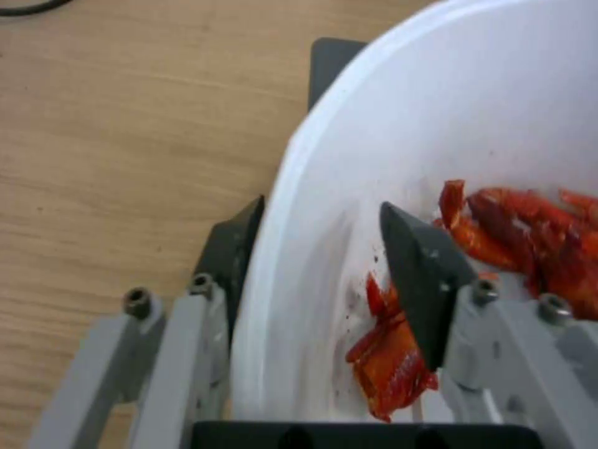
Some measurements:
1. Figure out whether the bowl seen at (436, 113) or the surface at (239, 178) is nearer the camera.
The bowl seen at (436, 113) is nearer the lens.
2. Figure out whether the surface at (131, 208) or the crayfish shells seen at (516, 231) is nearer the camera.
The crayfish shells seen at (516, 231) is nearer the lens.
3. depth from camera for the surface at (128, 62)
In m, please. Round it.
Looks like 0.28 m.
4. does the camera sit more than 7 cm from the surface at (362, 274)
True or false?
True.
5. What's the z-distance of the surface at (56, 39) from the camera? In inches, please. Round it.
Somewhere near 12 in.
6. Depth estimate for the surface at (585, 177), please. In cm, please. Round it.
Roughly 16 cm.
